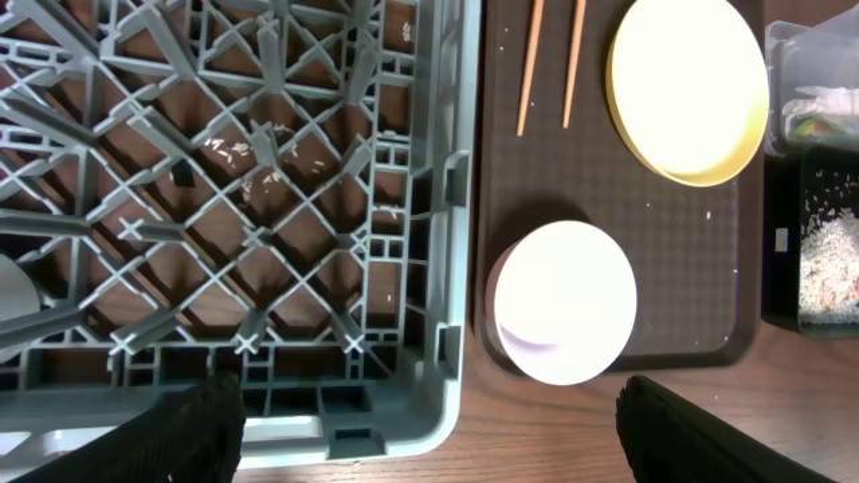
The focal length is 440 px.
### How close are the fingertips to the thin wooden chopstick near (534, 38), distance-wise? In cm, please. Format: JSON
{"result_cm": 34.5}

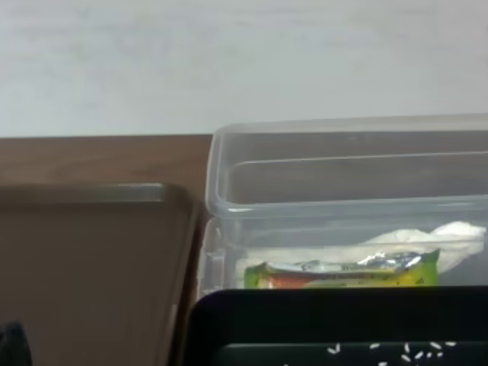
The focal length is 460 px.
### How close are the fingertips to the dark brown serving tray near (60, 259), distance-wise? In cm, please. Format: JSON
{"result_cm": 34.1}

